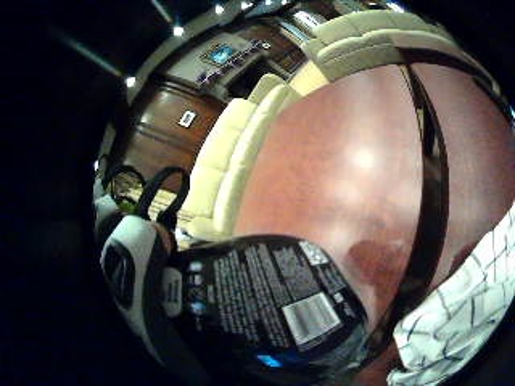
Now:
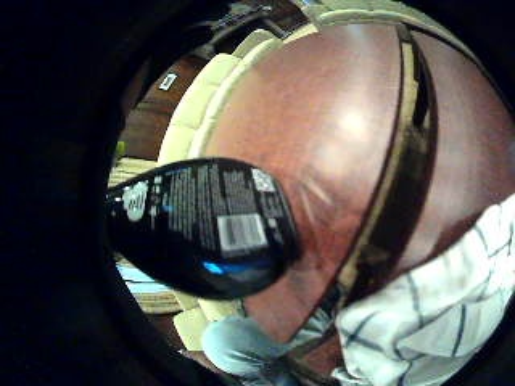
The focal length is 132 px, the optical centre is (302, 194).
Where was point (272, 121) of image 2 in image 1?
[324, 195]
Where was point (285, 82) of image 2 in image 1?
[326, 155]
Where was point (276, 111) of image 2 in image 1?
[325, 186]
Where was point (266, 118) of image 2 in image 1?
[316, 190]
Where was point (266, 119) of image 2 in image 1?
[317, 192]
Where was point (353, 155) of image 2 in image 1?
[391, 228]
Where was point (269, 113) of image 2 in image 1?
[318, 186]
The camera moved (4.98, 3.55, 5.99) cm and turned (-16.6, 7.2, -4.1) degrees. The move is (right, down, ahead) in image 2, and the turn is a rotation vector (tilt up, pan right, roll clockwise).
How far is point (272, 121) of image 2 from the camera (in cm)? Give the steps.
Same point in image 1: (324, 195)
Lens distortion: too large to triangulate
Depth ≈ 15.0 cm
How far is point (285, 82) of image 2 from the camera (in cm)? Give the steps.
Same point in image 1: (326, 155)
Lens distortion: too large to triangulate
Depth ≈ 15.4 cm
